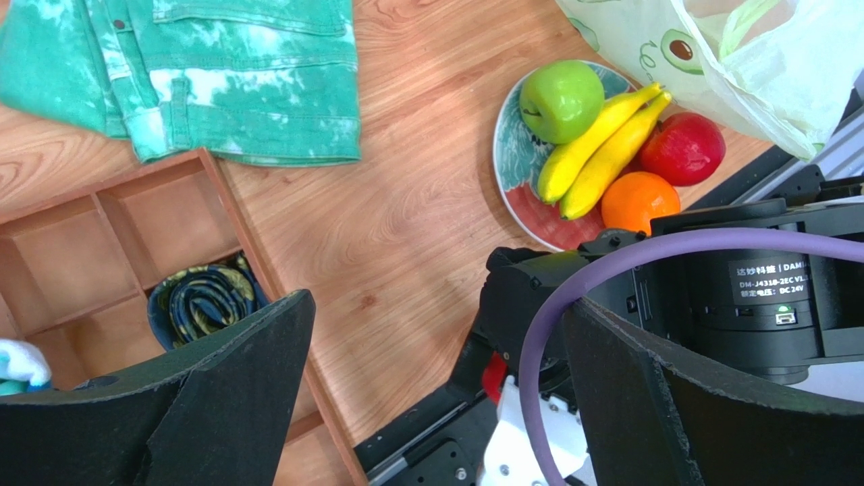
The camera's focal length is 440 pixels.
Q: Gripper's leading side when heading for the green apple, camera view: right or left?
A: Right.
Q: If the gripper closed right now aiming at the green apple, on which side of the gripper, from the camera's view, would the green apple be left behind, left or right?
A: Right.
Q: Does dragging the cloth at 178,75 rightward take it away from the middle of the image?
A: No.
